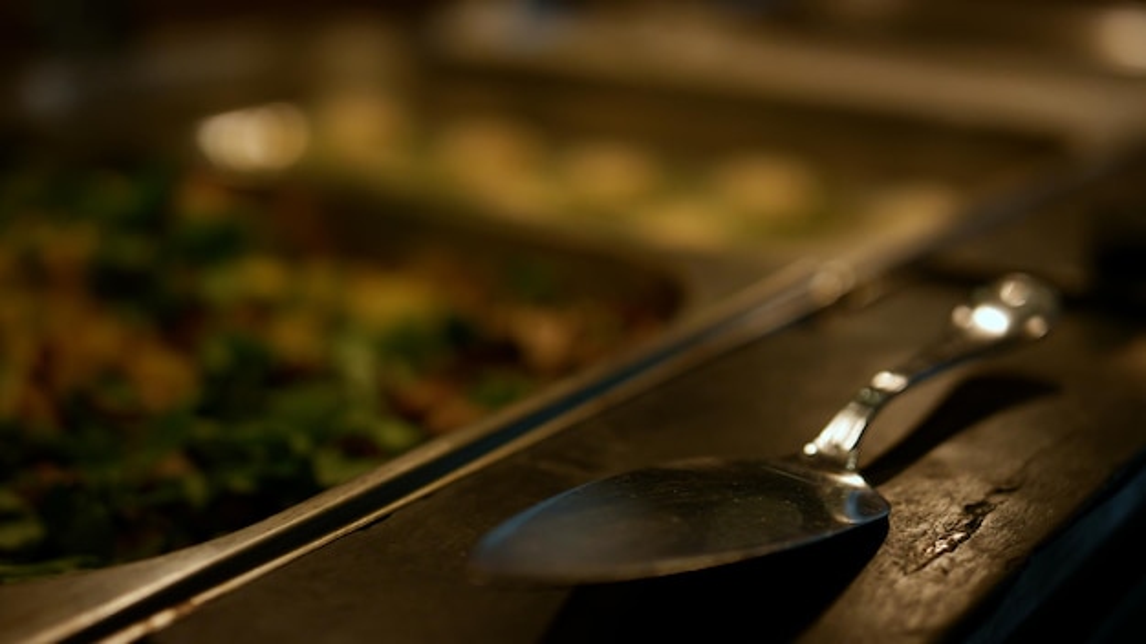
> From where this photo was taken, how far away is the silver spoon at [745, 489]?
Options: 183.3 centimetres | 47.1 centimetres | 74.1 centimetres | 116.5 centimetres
47.1 centimetres
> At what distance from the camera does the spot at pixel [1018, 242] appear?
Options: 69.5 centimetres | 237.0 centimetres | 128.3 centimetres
69.5 centimetres
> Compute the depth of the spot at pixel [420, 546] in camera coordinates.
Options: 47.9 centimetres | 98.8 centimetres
47.9 centimetres
